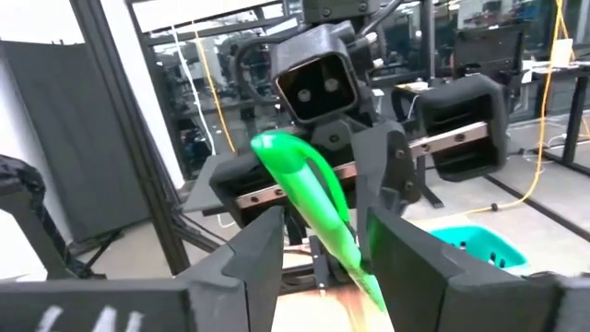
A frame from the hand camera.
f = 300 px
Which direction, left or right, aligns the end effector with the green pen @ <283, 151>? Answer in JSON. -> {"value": "left"}
